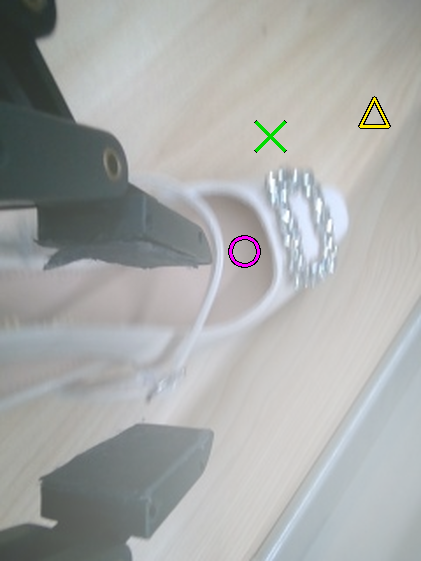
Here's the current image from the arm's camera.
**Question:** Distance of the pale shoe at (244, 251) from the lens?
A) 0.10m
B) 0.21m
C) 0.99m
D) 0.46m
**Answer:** B

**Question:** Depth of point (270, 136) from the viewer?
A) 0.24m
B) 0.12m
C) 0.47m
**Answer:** A

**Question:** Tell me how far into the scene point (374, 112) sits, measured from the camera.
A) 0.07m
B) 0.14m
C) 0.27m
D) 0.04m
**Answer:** C

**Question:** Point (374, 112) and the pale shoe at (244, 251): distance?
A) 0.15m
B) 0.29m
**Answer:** A

